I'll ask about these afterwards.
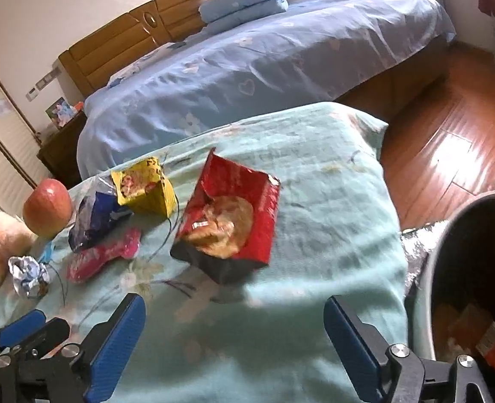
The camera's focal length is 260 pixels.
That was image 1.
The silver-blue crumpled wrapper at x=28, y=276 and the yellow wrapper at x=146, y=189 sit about 20 centimeters from each other.
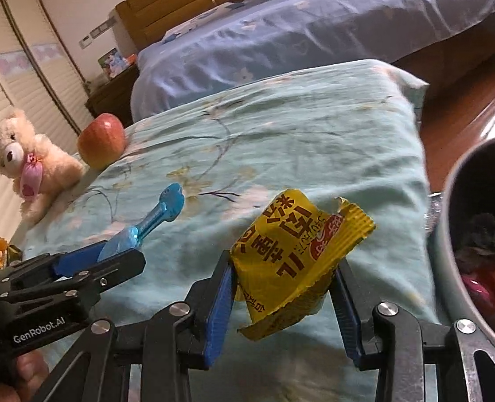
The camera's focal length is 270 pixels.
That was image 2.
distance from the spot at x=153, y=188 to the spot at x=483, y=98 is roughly 121 centimeters
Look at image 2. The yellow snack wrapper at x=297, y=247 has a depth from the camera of 10 centimeters.
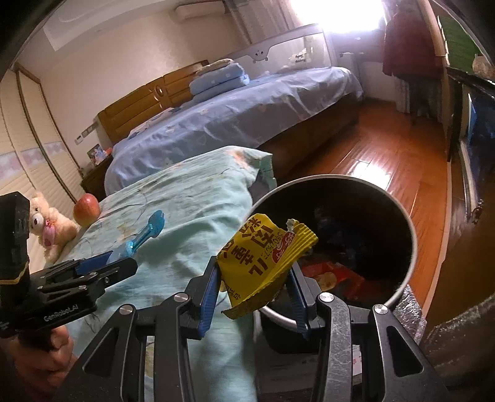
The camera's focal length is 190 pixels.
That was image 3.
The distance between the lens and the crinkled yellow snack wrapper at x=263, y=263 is 10 centimeters.
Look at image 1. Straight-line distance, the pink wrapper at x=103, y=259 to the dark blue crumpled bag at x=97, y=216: 5 centimeters.
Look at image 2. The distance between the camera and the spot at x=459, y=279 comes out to 11 centimeters.
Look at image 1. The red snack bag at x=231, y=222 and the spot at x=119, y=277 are 13 centimeters apart.
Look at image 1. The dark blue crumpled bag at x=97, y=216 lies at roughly 25 centimeters from the camera.
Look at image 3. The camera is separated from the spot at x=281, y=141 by 86 centimeters.
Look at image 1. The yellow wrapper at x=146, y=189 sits 23 centimeters from the camera.
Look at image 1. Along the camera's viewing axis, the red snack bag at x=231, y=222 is 16 centimeters out.
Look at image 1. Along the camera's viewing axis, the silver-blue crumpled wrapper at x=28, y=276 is 23 centimeters out.
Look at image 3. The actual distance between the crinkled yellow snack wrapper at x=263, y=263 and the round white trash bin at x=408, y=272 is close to 13 centimeters.
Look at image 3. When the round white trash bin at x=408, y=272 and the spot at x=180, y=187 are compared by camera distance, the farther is the spot at x=180, y=187.
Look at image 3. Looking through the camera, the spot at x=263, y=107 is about 72 centimeters away.
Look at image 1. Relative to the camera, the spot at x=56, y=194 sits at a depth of 32 centimeters.
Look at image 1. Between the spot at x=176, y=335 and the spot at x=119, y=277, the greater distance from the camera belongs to the spot at x=119, y=277.
